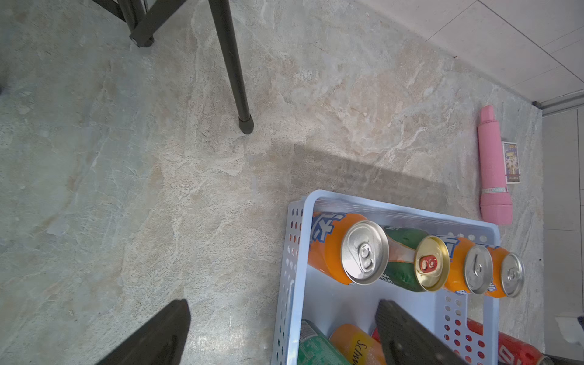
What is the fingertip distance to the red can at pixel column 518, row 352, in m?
0.432 m
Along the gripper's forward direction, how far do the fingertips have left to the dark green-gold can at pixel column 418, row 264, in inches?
3.6 in
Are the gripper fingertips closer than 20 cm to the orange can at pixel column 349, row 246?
yes
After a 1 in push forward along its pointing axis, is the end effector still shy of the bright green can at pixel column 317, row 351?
yes
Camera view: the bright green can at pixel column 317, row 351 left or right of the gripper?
right
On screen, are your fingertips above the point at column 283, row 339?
yes
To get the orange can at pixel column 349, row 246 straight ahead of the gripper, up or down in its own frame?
down
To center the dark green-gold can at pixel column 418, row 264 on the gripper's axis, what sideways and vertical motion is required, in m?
0.137 m right, 0.067 m down
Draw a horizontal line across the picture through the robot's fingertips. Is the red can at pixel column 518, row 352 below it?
yes
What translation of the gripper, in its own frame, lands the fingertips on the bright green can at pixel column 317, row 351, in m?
0.035 m right, 0.146 m down, 0.056 m forward
